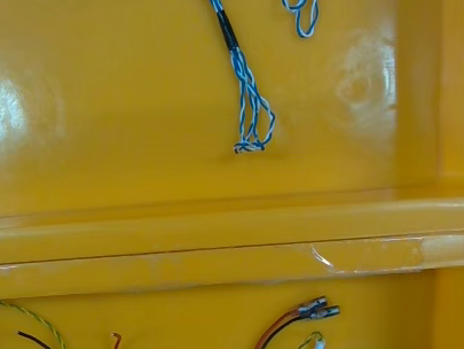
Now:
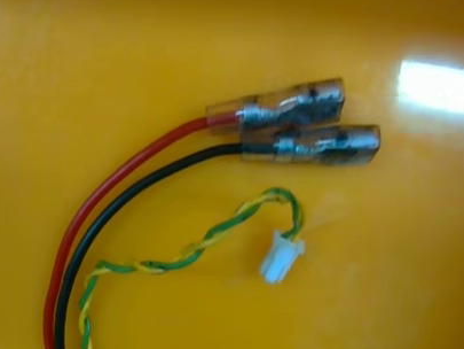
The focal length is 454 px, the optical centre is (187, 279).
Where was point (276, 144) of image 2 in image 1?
[311, 317]
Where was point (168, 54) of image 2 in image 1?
[276, 299]
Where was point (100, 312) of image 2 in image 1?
out of view
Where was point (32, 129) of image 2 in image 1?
[240, 326]
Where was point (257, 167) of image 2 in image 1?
[306, 323]
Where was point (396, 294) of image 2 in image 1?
out of view
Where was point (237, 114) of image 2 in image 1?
[298, 311]
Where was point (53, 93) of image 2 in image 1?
[245, 316]
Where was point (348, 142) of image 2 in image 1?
[331, 313]
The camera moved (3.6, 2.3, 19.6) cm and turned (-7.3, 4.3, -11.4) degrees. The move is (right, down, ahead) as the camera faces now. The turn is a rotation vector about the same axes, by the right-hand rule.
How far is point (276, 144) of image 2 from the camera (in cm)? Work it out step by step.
Same point in image 1: (311, 317)
Lens distortion: small
Without the rotation = (311, 317) rotated by (7.3, -4.3, 11.4) degrees = (271, 279)
Parallax in y = 279 - 144 = 135 px
Pixels from centre = 279 - 279 = 0 px
Depth = (focal length × move down - pixels from centre × move ahead) / parallax = (454 × 2.3 - 0 × 19.6) / 135 = (1044.2 - 0) / 135 = 1044.2 / 135 = 7.7 cm
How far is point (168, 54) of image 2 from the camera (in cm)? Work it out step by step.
Same point in image 1: (276, 299)
Lens distortion: small
Without the rotation = (276, 299) rotated by (7.3, -4.3, 11.4) degrees = (241, 255)
Parallax in y = 255 - 54 = 201 px
Pixels from centre = 255 - 279 = -24 px
Depth = (focal length × move down - pixels from centre × move ahead) / parallax = (454 × 2.3 - (-24) × 19.6) / 201 = (1044.2 - (-470.4)) / 201 = 1514.6 / 201 = 7.5 cm
